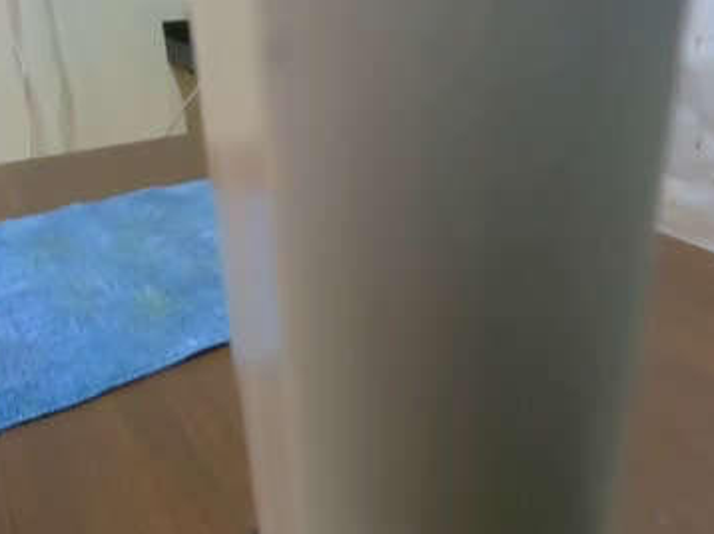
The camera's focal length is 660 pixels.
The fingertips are 0.148 meters off the tabletop.
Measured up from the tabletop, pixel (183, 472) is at 0.000 meters.
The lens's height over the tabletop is 0.221 meters.
